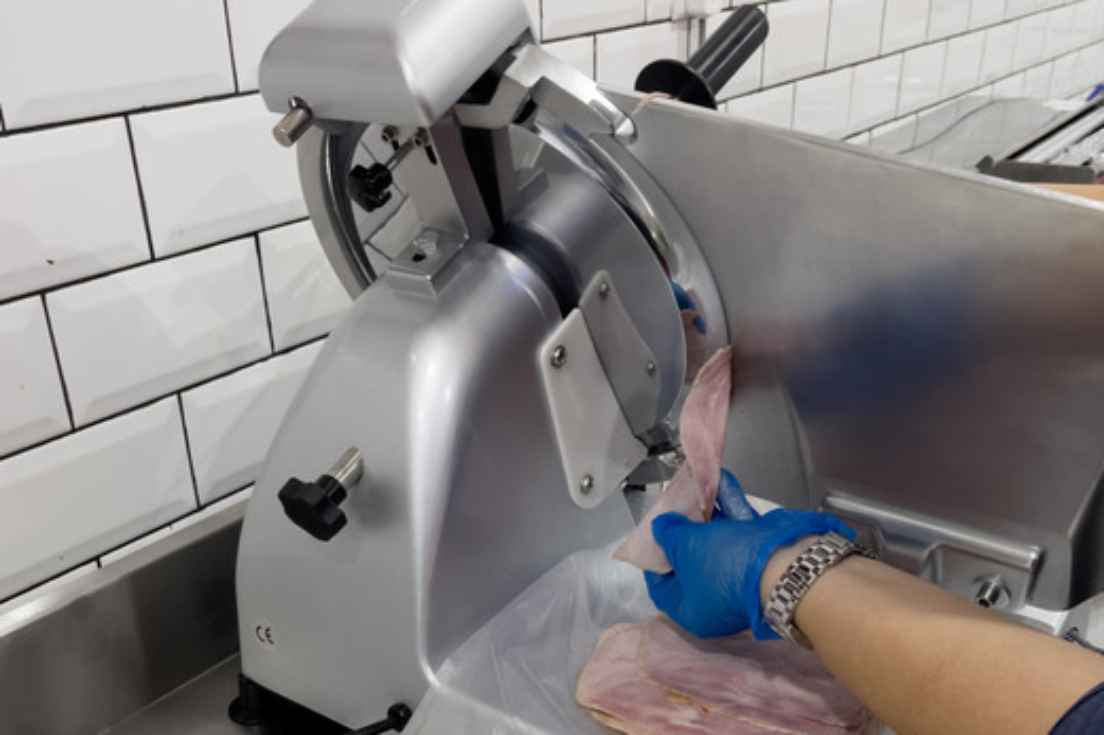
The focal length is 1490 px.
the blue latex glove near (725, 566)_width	10cm.
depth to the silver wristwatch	79cm.
